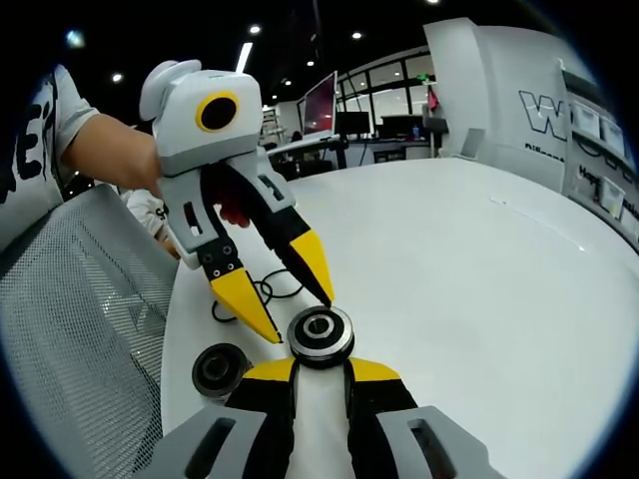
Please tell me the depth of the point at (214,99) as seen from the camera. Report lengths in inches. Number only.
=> 3.4
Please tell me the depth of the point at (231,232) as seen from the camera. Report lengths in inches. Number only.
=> 12.9
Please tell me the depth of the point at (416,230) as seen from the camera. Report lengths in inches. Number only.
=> 9.9
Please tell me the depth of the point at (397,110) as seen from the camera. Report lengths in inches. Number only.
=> 112.3
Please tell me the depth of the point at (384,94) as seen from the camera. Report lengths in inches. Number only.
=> 113.8
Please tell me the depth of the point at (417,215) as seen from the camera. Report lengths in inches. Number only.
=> 11.4
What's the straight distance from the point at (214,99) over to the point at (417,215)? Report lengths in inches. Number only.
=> 11.5
